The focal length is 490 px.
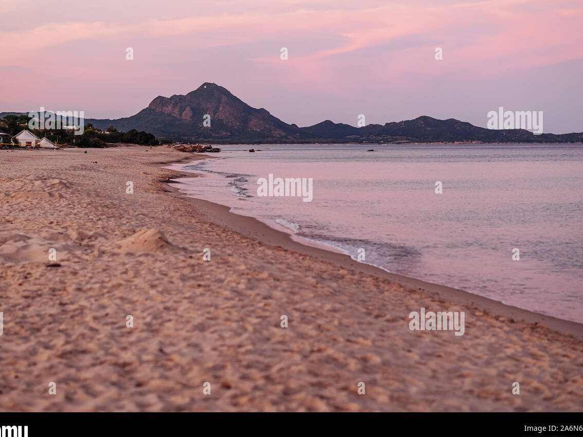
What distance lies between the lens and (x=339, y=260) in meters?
13.7

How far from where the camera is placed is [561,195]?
36.2 metres

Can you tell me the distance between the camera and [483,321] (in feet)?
29.4

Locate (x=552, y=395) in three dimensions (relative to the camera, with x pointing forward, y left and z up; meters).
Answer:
(6.10, -3.19, -2.16)

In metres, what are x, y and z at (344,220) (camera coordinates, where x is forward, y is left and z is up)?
(22.55, -2.41, -0.07)

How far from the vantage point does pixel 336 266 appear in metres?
12.4

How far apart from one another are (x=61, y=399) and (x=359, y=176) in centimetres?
5072

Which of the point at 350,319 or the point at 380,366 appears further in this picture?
the point at 350,319

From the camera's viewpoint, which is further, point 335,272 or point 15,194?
point 15,194

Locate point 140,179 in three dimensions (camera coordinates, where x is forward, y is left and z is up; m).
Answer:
(35.91, 11.07, 2.87)

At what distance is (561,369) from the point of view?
275 inches

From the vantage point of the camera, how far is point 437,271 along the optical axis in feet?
44.1

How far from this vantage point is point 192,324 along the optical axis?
7.20m

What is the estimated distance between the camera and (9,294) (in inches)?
323

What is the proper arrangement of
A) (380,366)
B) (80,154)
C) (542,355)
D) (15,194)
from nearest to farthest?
(380,366), (542,355), (15,194), (80,154)

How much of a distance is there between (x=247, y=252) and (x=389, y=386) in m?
7.37

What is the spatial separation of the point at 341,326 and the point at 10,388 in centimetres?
441

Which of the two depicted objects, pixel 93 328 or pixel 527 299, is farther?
pixel 527 299

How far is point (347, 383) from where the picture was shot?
569 cm

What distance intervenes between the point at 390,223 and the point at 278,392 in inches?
679

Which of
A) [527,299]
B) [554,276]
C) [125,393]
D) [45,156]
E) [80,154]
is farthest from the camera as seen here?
[80,154]

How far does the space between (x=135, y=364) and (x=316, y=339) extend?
2.43 m
